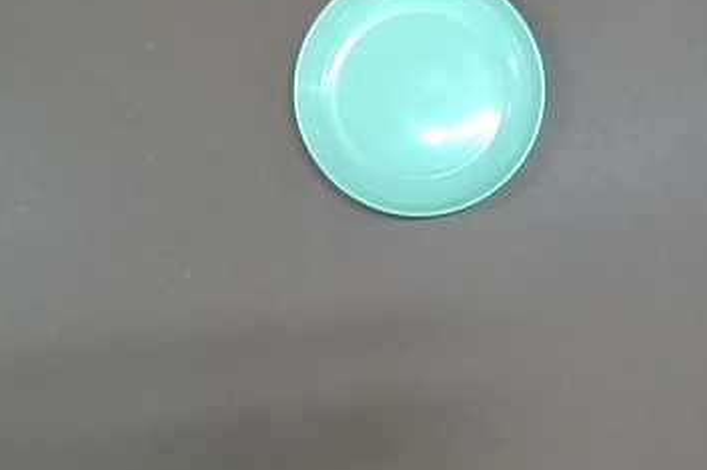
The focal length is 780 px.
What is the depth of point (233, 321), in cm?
63.6
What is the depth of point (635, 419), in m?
0.635
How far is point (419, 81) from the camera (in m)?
0.626
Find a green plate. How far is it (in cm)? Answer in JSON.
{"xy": [419, 65], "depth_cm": 62.6}
